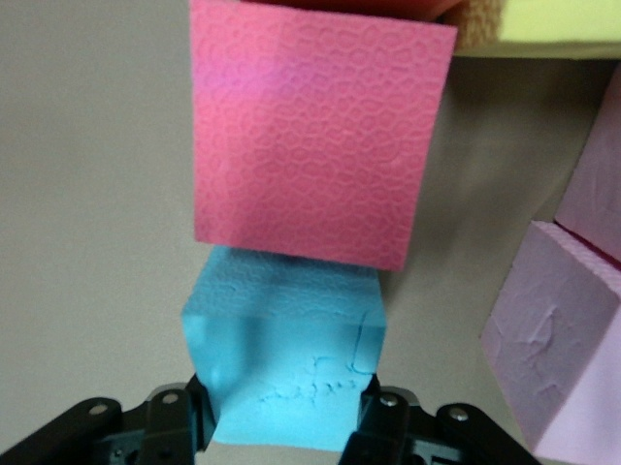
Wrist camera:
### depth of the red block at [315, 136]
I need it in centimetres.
8.9 cm

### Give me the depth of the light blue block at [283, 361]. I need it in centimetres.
11.6 cm

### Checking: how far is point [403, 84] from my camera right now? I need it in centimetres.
8.3 cm

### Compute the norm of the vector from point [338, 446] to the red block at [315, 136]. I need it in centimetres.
10.6 cm

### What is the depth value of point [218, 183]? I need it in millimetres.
97 mm

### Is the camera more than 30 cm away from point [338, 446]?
No

